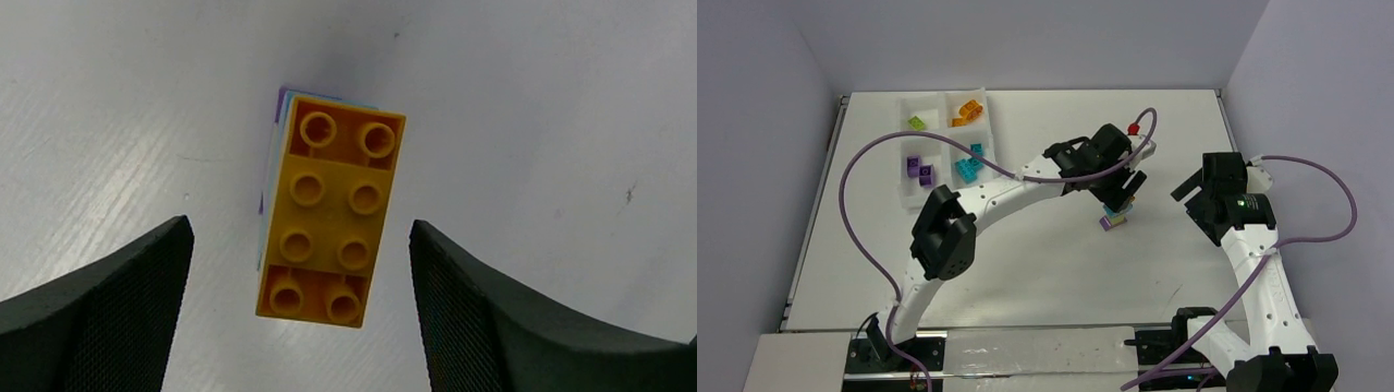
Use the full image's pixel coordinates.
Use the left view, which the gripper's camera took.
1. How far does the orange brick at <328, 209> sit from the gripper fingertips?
0.014 metres
